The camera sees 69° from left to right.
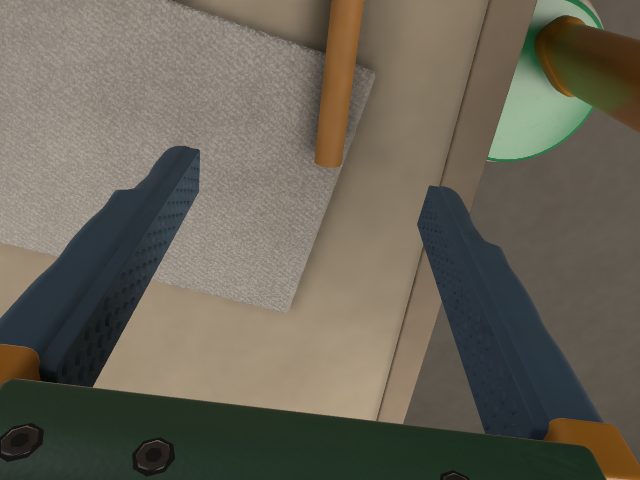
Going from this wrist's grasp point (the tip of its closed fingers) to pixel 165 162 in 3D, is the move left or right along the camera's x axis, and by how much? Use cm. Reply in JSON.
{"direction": "left", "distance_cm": 4.6}

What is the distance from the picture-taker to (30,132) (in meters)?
0.445

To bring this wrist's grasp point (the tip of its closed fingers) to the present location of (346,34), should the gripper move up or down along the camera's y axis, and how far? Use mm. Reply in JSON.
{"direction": "up", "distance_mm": 148}

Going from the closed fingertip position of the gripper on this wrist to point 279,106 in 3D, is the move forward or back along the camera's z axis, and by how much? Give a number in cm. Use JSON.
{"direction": "forward", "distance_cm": 26.3}

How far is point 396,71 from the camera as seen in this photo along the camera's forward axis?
1.392 ft

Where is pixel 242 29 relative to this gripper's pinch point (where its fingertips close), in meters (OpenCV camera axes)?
(-0.064, -0.162, 0.229)

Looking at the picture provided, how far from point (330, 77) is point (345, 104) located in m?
0.027

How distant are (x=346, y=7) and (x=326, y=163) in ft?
0.425

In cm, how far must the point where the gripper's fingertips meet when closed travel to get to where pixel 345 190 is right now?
32.4

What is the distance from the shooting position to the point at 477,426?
1.878m

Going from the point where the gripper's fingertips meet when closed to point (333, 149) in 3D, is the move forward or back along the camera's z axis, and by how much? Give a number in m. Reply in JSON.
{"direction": "forward", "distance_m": 0.254}

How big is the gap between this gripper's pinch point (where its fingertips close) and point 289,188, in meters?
0.310

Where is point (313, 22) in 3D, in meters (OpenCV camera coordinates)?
(-0.006, -0.190, 0.403)

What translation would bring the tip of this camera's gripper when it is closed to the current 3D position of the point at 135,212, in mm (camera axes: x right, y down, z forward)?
(-44, 12, -50)

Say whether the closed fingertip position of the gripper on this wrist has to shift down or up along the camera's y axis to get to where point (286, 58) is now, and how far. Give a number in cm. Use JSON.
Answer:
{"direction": "up", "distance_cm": 14.1}

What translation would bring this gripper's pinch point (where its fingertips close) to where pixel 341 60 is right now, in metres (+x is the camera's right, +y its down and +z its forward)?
(0.020, -0.131, 0.218)

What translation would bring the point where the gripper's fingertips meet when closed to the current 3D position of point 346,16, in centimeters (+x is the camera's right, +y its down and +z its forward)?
(2.4, -16.0, 20.2)

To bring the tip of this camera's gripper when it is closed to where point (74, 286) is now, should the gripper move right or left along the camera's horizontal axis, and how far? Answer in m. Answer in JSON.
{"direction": "left", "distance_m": 0.046}

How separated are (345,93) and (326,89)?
0.055 ft

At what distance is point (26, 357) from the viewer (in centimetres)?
7.2
